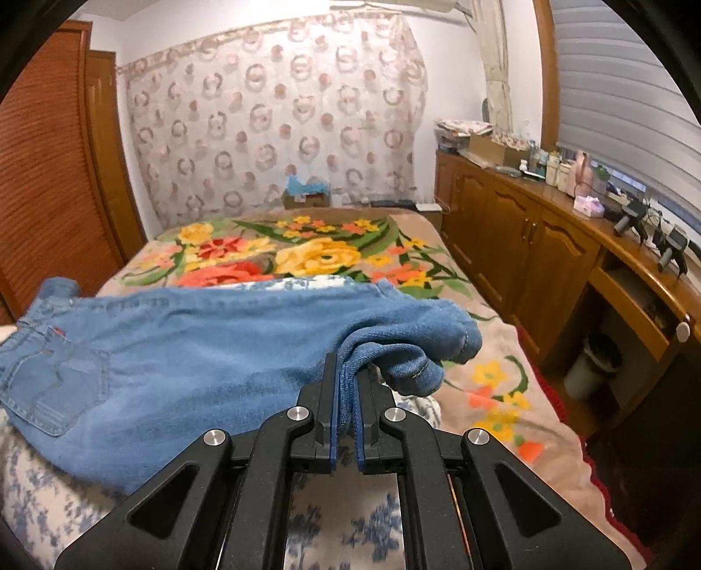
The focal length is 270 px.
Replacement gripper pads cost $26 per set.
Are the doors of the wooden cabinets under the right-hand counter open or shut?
They're shut

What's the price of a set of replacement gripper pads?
A set costs $26.

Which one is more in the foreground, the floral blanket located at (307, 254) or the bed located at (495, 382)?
Comparing how far the floral blanket located at (307, 254) and the bed located at (495, 382) are from the camera, the nearer is the bed.

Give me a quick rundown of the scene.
It's a bedroom seen from above a gripper, with a bed covered in floral fabrics and a blue denim garment lying across it. Wooden cabinets and a cluttered countertop run along the right side, and a patterned cloth hangs on or near the back wall.

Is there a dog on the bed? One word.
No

